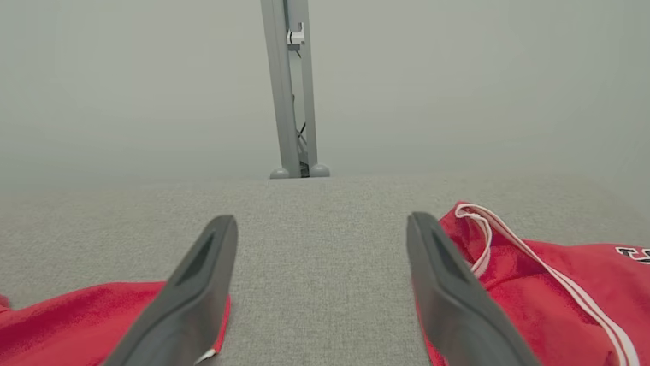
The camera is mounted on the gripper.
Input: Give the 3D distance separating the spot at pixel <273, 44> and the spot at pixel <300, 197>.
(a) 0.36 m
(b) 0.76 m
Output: (a) 0.36 m
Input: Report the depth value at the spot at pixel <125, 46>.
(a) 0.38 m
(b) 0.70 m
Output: (b) 0.70 m
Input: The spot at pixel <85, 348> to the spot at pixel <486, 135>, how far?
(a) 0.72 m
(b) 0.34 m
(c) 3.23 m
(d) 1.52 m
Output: (a) 0.72 m
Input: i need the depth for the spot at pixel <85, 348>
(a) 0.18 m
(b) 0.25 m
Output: (b) 0.25 m
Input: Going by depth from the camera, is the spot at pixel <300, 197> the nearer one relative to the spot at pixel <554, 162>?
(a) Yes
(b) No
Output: (a) Yes
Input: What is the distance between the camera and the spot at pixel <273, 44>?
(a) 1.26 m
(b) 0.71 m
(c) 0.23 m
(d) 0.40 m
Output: (b) 0.71 m
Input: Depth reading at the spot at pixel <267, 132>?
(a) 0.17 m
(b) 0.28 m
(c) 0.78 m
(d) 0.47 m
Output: (c) 0.78 m
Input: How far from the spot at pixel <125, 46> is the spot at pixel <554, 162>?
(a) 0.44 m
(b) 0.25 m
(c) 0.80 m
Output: (c) 0.80 m
